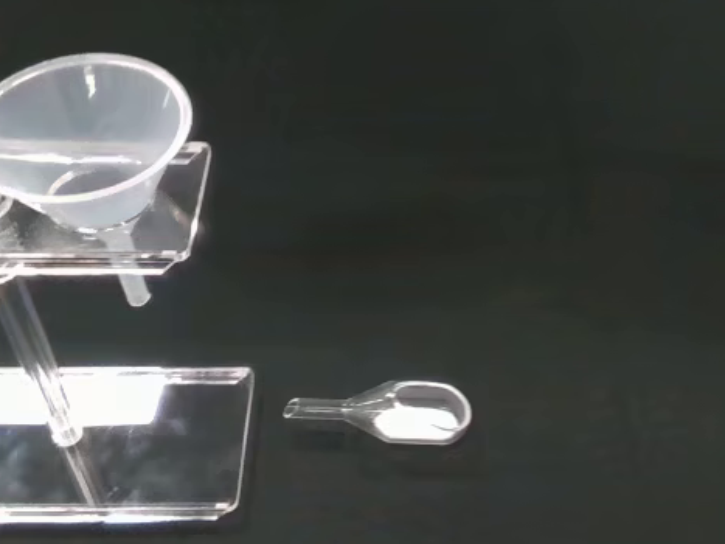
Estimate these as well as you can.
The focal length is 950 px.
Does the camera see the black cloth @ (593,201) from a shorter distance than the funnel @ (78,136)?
No.
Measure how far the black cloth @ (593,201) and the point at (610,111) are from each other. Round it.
0.11 meters.
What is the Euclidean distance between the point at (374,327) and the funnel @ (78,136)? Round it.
0.25 meters.
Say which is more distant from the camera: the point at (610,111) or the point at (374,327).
The point at (610,111).
